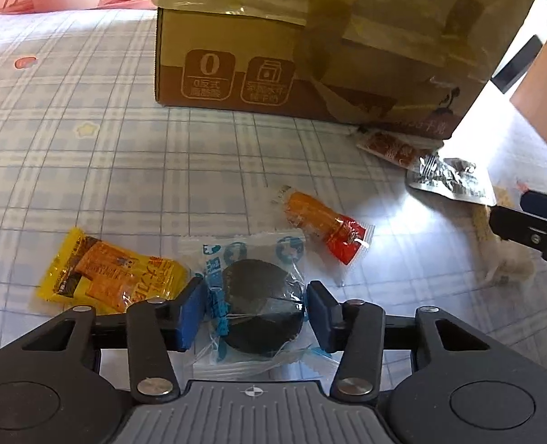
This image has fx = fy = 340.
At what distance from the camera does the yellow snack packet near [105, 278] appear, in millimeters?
Approximately 144 mm.
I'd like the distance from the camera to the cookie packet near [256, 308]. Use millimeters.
Around 127 mm.
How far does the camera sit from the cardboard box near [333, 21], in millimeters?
Somewhere near 195 mm.
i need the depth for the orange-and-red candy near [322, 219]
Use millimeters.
I'd estimate 197 mm.
